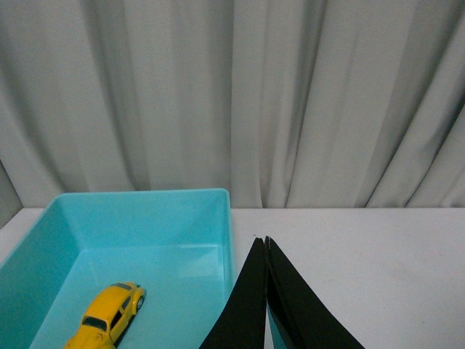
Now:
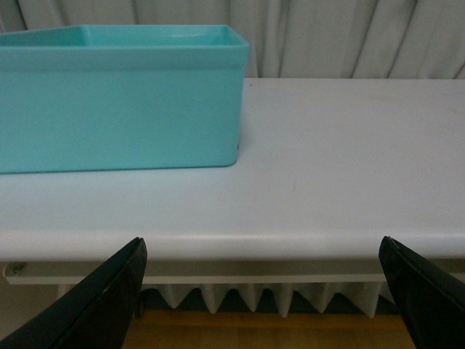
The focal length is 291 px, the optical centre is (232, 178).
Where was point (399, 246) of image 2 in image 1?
on the gripper
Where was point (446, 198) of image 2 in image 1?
out of view
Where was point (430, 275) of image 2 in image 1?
on the gripper
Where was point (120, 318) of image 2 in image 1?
on the gripper
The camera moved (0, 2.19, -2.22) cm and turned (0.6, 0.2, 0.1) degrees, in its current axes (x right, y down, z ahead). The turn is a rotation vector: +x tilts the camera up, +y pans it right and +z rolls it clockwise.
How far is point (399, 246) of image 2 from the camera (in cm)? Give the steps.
Same point in image 1: it moves with the camera, so can't triangulate
Estimated depth ~ 9.1 cm
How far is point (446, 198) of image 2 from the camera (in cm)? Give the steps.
Same point in image 1: out of view, so can't triangulate
Estimated depth ~ 27.1 cm
